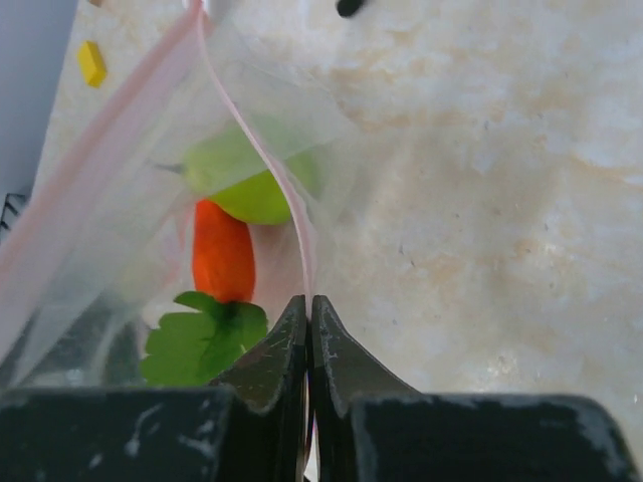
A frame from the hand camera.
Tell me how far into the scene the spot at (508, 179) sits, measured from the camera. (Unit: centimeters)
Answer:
around 24.1 cm
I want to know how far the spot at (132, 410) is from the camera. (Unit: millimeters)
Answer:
around 33 mm
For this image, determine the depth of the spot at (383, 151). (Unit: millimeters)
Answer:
around 286 mm
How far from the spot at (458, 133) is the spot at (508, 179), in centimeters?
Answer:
around 4.1 cm
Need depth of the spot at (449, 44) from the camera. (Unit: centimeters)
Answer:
around 26.4 cm
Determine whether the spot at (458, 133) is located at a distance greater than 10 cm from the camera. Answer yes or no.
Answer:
yes
